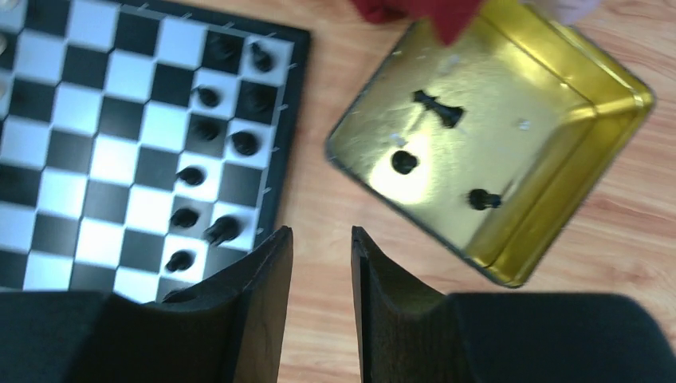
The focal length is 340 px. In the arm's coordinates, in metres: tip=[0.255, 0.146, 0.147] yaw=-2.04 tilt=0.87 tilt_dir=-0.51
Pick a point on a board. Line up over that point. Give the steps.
Board: pixel (108, 61)
Going straight down, the gripper lands at: (320, 214)
Error right in the picture ≈ -0.156 m
Error up in the picture ≈ 0.113 m
Picture right, in the arm's axes = (cos(yaw), sin(yaw)) = (cos(-2.04), sin(-2.04)) = (-0.452, -0.892)
Picture up, in the arm's axes = (-sin(yaw), cos(yaw)) = (0.892, -0.452)
Move = error right × picture right + error up × picture up = -0.156 × (-0.452, -0.892) + 0.113 × (0.892, -0.452) = (0.171, 0.088) m
New position = tip + move = (0.255, 0.146) + (0.171, 0.088) = (0.426, 0.234) m
Distance to move = √(0.171² + 0.088²) = 0.192 m
Lined up to begin with (within 0.02 m)? 0.192 ≥ 0.02, so no
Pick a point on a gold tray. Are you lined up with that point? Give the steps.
Gold tray: pixel (557, 105)
Going straight down, the gripper lands at: (320, 214)
Error right in the picture ≈ 0.197 m
Error up in the picture ≈ 0.090 m
Picture right, in the arm's axes = (cos(yaw), sin(yaw)) = (cos(-2.04), sin(-2.04)) = (-0.452, -0.892)
Picture up, in the arm's axes = (-sin(yaw), cos(yaw)) = (0.892, -0.452)
Move = error right × picture right + error up × picture up = 0.197 × (-0.452, -0.892) + 0.090 × (0.892, -0.452) = (-0.009, -0.216) m
New position = tip + move = (0.255, 0.146) + (-0.009, -0.216) = (0.246, -0.070) m
Distance to move = √((-0.009)² + (-0.216)²) = 0.216 m
Lined up (within 0.02 m)? 0.216 ≥ 0.02, so no
